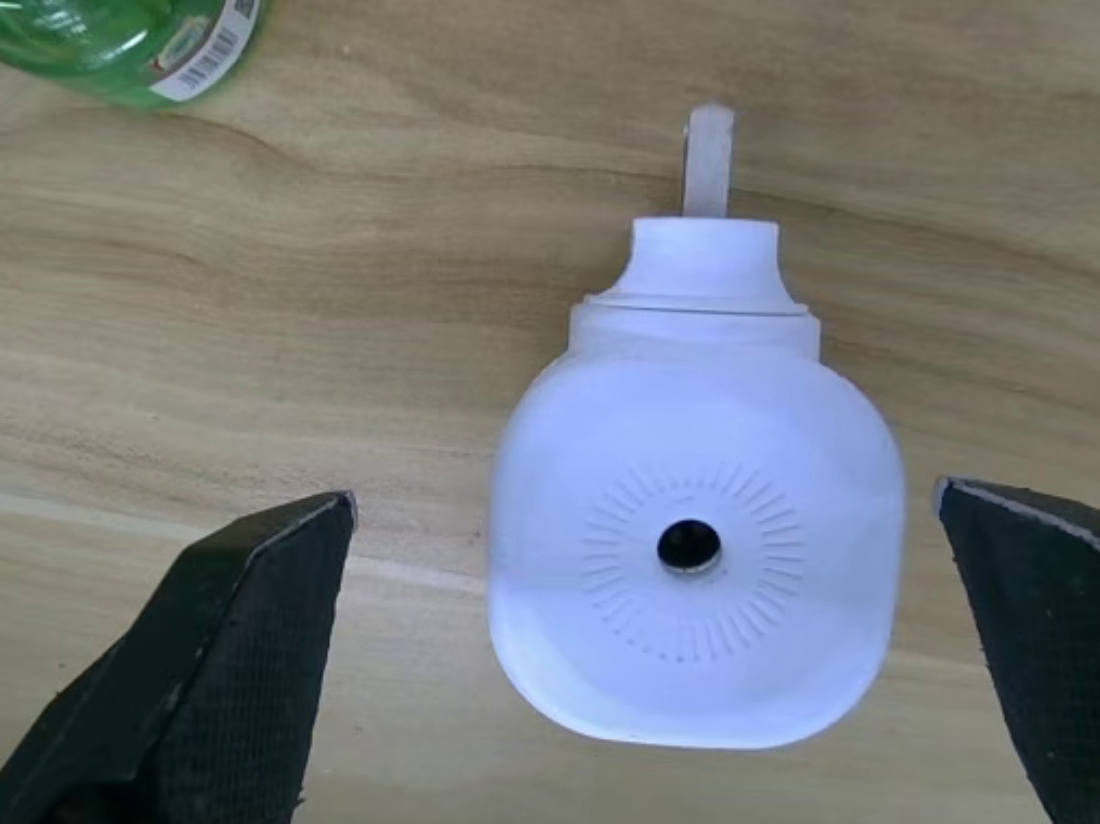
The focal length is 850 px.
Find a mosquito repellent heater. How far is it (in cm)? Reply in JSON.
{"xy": [695, 543], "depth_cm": 10.0}
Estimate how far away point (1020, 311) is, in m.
0.142
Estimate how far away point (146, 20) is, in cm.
12.1
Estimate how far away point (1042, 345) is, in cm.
14.3
